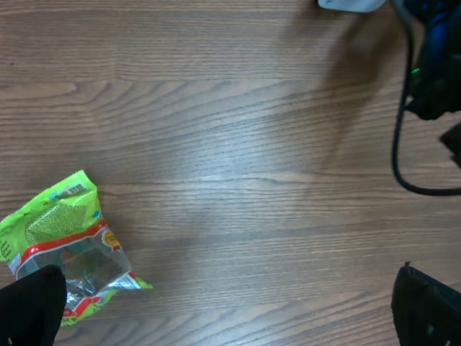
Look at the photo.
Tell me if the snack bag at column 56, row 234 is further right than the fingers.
no
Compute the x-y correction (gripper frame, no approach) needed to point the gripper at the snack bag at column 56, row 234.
left: 6.6 inches, then down: 4.6 inches
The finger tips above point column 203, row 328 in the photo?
yes
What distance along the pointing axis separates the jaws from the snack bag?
7.0 inches
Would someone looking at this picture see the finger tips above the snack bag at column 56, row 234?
no
